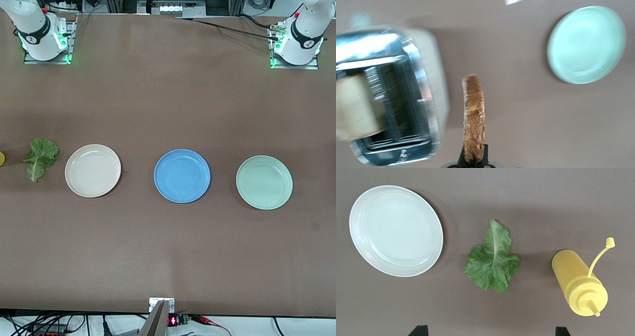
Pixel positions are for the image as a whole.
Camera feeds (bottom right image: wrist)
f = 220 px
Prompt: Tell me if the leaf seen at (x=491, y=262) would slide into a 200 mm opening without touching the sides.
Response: Yes.

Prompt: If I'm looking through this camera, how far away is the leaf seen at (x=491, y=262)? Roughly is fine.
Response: Roughly 47 cm.

